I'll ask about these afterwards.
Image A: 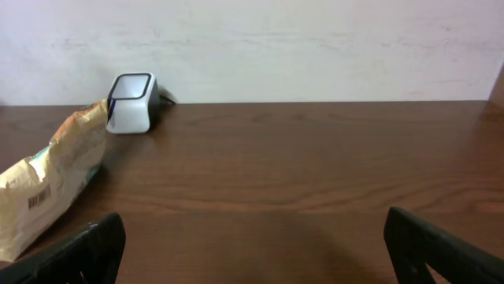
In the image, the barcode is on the left.
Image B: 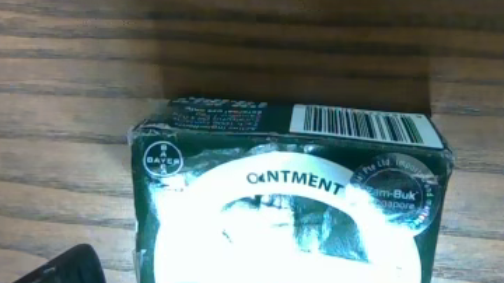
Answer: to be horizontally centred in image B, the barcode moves left.
